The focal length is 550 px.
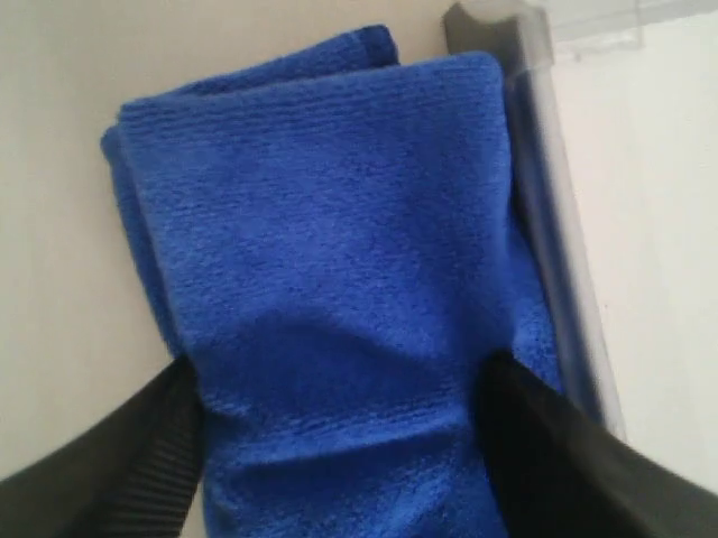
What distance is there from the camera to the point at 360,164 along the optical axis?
0.105 meters

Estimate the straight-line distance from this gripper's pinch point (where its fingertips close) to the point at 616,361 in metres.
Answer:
0.070

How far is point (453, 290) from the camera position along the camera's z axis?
0.351 ft

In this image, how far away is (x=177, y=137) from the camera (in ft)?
0.332

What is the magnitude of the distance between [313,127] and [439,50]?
52 millimetres

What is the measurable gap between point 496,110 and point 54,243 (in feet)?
0.331

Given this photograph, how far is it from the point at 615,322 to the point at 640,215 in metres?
0.028

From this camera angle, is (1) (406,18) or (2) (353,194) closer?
(2) (353,194)

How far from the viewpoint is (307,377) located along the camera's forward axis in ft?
0.338

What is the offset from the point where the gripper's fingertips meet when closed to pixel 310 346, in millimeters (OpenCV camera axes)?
(-8, -13, -17)

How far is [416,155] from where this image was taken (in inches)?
4.18

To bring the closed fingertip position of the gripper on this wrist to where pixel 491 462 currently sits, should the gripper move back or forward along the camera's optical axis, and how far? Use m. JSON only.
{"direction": "back", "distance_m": 0.044}

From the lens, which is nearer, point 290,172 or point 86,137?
point 290,172

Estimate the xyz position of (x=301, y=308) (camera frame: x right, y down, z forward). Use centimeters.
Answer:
(-1.0, 1.2, 10.2)

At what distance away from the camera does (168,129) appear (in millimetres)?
101

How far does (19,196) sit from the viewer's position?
125 mm

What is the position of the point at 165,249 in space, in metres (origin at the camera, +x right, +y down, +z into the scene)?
(-0.035, 0.001, 0.101)

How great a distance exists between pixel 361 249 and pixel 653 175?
84 millimetres

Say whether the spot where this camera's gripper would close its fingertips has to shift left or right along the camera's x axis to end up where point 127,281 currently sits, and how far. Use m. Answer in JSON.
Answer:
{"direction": "left", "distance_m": 0.053}

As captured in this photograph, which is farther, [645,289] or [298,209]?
[645,289]

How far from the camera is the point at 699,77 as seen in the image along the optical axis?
0.141 metres

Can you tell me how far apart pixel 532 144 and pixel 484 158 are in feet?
0.051

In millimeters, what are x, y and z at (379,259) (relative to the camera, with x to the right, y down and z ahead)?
(4, 3, 105)

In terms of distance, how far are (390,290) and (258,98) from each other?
0.143 feet

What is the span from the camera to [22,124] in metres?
0.125
